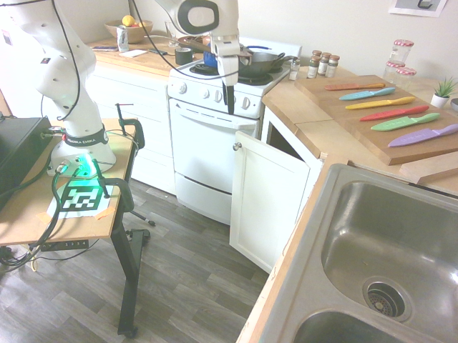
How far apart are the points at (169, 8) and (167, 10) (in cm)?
0.8
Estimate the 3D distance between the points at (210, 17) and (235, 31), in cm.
8.7
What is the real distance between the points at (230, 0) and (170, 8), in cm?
18.7
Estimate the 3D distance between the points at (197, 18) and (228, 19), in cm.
8.9
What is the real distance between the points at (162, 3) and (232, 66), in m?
0.28
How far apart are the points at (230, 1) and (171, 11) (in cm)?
18.5
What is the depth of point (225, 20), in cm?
77.1
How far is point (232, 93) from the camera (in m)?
0.86
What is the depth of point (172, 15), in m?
0.81
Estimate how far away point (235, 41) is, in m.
0.80
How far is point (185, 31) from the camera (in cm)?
76.2
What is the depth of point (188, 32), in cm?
76.1
